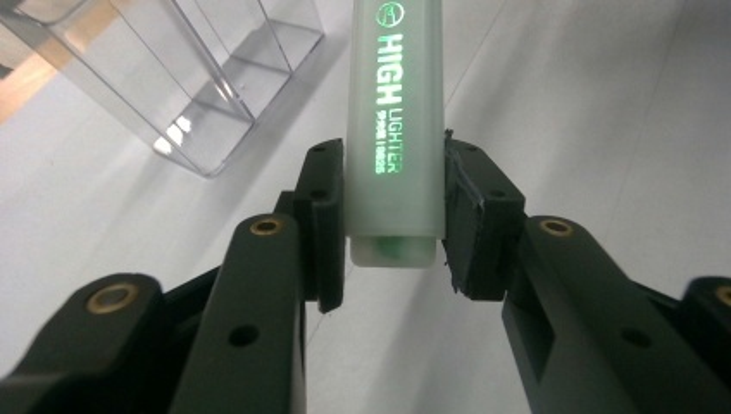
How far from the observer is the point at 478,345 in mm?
147

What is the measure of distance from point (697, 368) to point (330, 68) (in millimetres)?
228

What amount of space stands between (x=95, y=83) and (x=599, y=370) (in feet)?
0.629

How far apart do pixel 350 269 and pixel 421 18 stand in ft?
0.374

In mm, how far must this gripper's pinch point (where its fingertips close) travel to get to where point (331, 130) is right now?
115

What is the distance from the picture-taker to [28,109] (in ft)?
0.927

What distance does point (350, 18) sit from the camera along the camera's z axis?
255 mm

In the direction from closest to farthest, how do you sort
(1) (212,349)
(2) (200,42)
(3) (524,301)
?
(1) (212,349) < (3) (524,301) < (2) (200,42)

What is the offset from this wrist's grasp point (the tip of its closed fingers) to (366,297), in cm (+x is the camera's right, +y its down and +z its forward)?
(-0.4, 4.4, 5.7)

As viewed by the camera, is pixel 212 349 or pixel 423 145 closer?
pixel 212 349

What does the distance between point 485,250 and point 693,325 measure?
0.114 feet

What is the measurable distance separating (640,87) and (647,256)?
92 mm

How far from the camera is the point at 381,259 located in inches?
3.30

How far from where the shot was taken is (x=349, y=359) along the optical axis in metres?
0.155

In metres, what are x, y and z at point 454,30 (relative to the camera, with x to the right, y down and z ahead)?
(0.055, -0.109, 0.230)

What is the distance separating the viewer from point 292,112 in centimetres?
22.5

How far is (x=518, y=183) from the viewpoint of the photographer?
0.175m

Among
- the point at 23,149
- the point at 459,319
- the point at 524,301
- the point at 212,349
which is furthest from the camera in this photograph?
the point at 23,149

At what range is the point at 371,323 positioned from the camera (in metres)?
0.160

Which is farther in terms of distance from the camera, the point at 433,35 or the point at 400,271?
the point at 400,271

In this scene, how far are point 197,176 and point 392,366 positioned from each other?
5.95 inches

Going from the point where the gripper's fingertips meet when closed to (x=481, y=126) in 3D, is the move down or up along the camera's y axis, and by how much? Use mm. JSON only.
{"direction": "up", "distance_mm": 37}

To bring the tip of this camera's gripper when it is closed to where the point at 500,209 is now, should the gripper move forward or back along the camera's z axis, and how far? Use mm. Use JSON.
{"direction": "back", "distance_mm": 34}

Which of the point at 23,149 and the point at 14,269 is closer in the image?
the point at 14,269

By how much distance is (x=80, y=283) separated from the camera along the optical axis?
0.650ft

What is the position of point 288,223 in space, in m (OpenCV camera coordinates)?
(-0.015, 0.003, 0.074)

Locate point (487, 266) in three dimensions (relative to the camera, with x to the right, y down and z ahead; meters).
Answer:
(0.026, 0.013, 0.079)
